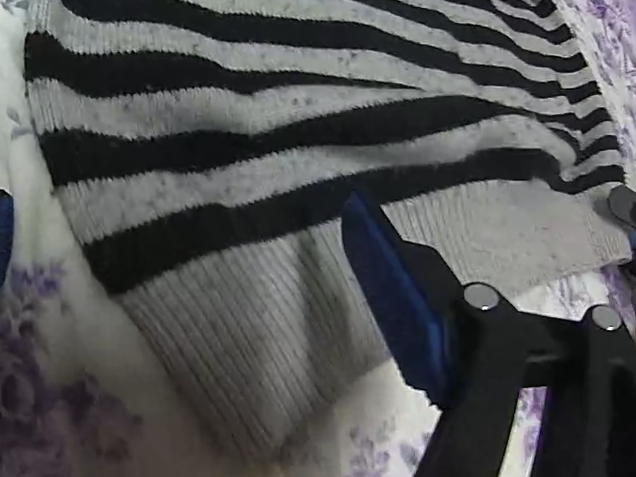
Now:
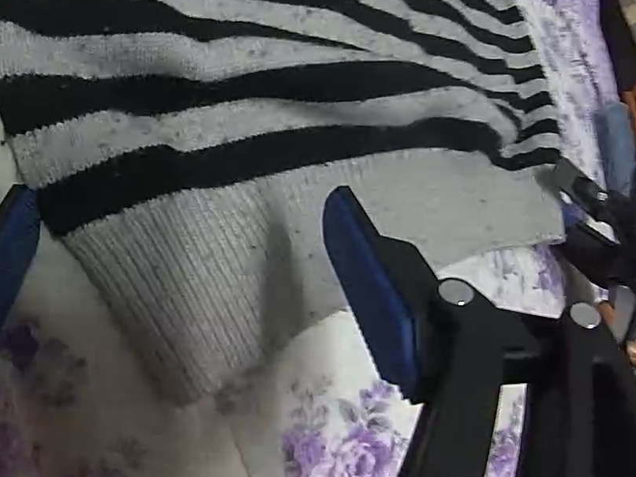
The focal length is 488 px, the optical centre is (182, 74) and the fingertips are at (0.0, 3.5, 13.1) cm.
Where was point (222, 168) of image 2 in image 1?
[273, 221]
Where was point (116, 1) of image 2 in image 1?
[158, 59]
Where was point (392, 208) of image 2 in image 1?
[452, 246]
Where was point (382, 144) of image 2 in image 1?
[437, 182]
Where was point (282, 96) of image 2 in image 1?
[331, 143]
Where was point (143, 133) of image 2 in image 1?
[191, 191]
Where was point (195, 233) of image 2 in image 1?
[248, 288]
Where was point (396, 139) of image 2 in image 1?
[451, 175]
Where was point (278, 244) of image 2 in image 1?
[334, 294]
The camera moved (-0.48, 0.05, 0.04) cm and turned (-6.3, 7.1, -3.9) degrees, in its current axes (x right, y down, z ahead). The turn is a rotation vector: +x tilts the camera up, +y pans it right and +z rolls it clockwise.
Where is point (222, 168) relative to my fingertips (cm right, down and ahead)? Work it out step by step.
Same point in image 1: (273, 221)
Lens distortion: too large to triangulate
Depth ≈ 13.9 cm
Right of the camera = (x - centre x) * depth / focal length = (222 - 182) * 13.9 / 488 = 1.1 cm
Down from the camera = (y - centre y) * depth / focal length = (168 - 74) * 13.9 / 488 = 2.7 cm
Offset = (right, down, depth) - fingertips = (1.1, 2.7, 13.9) - (0.0, 3.5, 13.1) = (1.1, -0.8, 0.8) cm
If I closed now, would that point be between the fingertips? maybe
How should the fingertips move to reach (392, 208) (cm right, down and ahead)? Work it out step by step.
Same point in image 1: (452, 246)
Lens distortion: too large to triangulate
Depth ≈ 16.8 cm
Right of the camera ≈ 8.0 cm
Down from the camera ≈ 5.1 cm
Offset = (right, down, depth) - fingertips = (8.0, 5.1, 16.8) - (0.0, 3.5, 13.1) = (8.0, 1.6, 3.7) cm
If I closed now, would that point be between the fingertips? no
